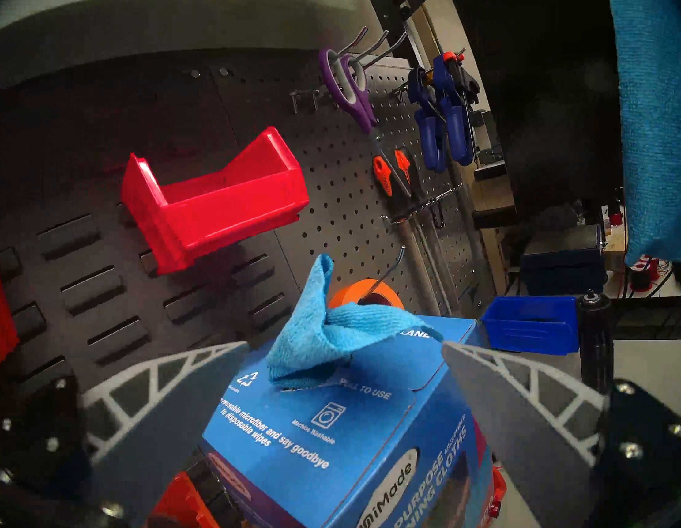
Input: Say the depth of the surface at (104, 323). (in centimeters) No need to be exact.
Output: It's 23 centimeters away.
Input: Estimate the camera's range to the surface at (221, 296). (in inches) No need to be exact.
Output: The surface at (221, 296) sits about 12 inches away.
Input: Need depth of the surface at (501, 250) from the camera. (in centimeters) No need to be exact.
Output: About 96 centimeters.
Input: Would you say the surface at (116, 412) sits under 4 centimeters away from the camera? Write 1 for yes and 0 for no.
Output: 0
